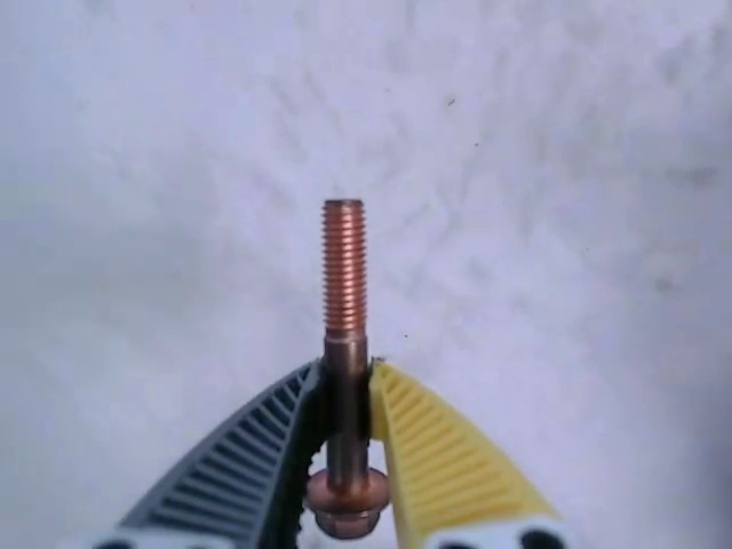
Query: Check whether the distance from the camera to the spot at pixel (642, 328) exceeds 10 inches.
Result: nope
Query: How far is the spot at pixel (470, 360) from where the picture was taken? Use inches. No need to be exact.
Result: around 8 inches
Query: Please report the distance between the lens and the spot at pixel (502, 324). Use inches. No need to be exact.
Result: around 8 inches
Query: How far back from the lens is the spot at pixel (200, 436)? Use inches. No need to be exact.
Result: around 9 inches
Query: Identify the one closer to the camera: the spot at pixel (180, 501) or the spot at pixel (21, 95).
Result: the spot at pixel (180, 501)
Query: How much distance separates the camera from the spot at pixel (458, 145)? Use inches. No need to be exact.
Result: around 7 inches
